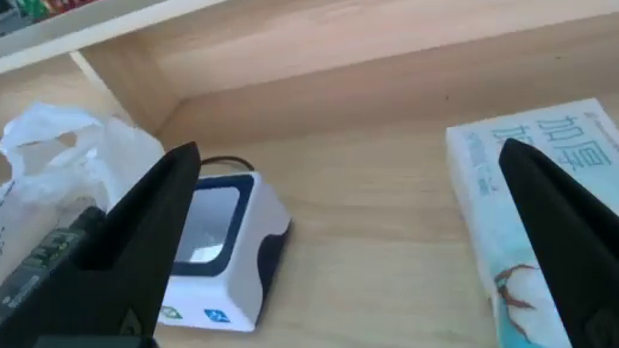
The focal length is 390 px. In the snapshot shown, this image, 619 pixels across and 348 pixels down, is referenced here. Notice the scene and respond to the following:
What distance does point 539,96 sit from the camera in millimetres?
373

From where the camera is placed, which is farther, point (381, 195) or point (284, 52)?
point (284, 52)

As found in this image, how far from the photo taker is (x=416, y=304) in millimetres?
271

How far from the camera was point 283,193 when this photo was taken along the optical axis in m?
0.406

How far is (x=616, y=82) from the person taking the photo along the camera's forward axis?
34.9cm

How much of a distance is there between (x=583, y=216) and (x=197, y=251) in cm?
25.9

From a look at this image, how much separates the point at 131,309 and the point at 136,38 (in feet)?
1.915

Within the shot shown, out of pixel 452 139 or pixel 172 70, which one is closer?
pixel 452 139

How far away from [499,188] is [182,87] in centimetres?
53.3

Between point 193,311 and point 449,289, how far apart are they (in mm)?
187

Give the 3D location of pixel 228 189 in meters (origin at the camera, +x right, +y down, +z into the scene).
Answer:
(-0.066, 0.013, 0.321)

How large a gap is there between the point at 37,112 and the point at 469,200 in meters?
0.456

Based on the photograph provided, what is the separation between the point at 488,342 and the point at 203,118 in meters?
0.500

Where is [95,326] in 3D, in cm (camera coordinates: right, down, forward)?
(-3.7, 2.6, 6.8)

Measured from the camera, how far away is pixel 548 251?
0.094 meters

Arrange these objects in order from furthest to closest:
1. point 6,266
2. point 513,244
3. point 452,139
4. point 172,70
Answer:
point 172,70, point 6,266, point 452,139, point 513,244

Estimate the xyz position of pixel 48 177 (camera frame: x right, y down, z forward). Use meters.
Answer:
(-0.321, 0.004, 0.484)

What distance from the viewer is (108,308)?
0.237ft

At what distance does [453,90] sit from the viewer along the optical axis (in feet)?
1.424

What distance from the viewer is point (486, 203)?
226 mm

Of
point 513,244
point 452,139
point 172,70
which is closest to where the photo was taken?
point 513,244

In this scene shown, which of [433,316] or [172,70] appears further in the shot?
[172,70]

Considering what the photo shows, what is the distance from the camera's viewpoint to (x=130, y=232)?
0.288 ft
